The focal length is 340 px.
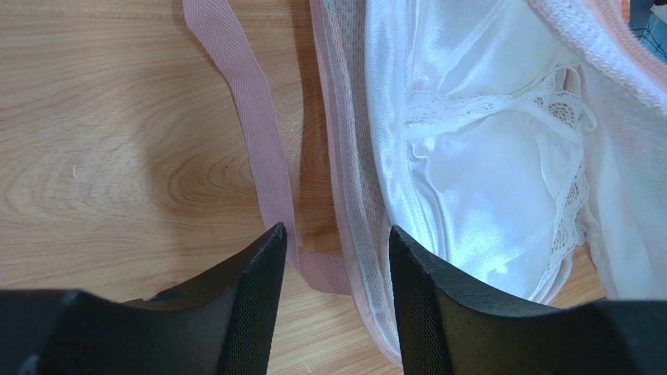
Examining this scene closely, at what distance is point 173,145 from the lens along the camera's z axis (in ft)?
0.46

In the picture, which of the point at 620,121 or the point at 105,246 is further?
the point at 620,121

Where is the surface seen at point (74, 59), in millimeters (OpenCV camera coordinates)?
(-95, -48, 120)

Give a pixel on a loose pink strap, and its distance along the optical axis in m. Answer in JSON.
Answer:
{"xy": [250, 133], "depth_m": 0.152}

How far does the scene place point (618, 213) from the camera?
225mm

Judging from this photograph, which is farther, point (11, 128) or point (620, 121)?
point (620, 121)

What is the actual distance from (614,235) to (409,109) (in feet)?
0.60

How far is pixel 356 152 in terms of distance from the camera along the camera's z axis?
0.15 metres

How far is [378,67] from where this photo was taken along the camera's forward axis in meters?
0.15

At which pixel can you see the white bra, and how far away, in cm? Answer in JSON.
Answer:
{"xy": [469, 179], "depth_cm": 19.5}

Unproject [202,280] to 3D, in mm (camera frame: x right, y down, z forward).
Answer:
(-34, 23, 86)

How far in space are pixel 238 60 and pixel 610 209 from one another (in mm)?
249

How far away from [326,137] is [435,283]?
4.04 inches

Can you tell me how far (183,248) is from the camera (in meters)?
0.15

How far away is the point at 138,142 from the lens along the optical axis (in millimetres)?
134

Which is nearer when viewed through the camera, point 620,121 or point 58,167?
point 58,167

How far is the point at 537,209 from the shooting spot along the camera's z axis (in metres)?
0.22

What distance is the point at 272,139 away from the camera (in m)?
0.16

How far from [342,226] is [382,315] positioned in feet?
0.16
